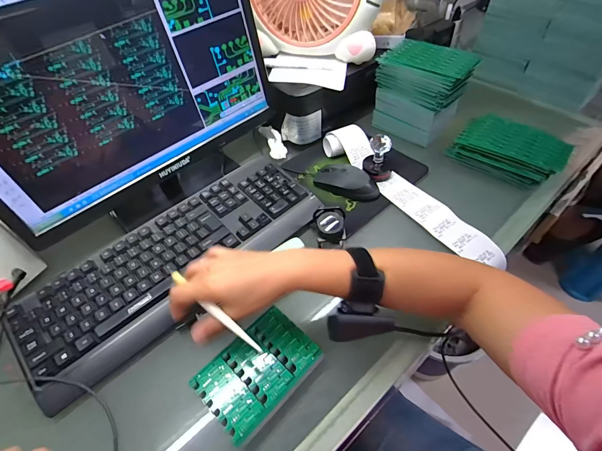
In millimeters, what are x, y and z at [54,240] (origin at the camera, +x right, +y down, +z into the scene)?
(-341, 21, 462)

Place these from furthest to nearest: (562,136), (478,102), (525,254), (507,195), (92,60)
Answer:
(525,254)
(478,102)
(562,136)
(507,195)
(92,60)

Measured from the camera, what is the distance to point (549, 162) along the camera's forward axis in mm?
525

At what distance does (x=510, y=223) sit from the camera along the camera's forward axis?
2.020 feet

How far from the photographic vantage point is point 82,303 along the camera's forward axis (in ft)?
1.389

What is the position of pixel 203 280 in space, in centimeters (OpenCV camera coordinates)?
(-10.2, 5.8, 34.9)

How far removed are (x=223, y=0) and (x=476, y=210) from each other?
568 millimetres

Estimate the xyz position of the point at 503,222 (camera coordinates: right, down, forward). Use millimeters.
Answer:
(380, -6, 624)

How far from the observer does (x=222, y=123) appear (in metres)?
0.566

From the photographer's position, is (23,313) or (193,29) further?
(193,29)

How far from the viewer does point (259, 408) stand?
349 mm

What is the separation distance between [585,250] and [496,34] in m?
0.963

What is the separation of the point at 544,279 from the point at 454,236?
0.977 metres

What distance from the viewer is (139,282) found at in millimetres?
443

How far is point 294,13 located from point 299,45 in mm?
51

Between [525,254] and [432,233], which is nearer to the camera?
[432,233]

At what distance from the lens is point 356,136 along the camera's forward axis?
2.021ft

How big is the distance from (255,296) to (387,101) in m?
0.478

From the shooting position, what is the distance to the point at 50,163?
42.1 centimetres

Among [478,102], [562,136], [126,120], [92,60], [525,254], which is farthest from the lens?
[525,254]

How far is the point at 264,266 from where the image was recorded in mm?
351

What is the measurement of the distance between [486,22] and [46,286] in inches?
36.27

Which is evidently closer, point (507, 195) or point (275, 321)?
point (275, 321)
